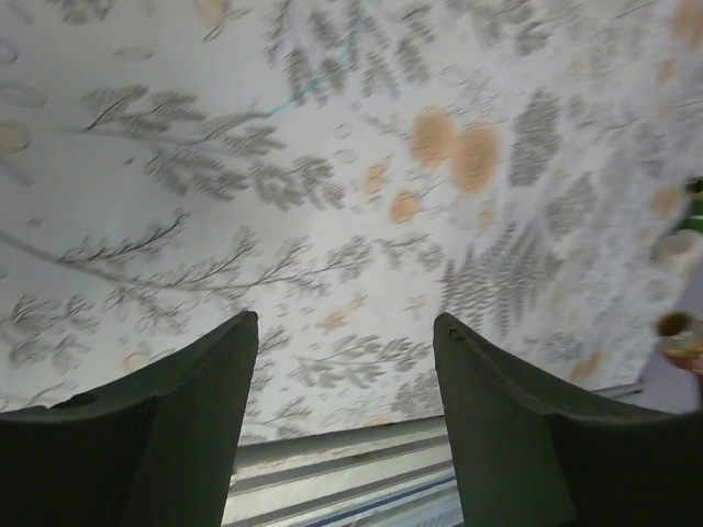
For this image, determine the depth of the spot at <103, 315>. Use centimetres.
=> 15.4 centimeters
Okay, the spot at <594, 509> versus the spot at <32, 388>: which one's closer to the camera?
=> the spot at <594, 509>
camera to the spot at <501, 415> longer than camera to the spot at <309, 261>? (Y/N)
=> N
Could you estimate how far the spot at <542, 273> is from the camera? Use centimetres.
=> 34.7 centimeters
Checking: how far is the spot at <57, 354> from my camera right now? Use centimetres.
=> 14.9 centimeters
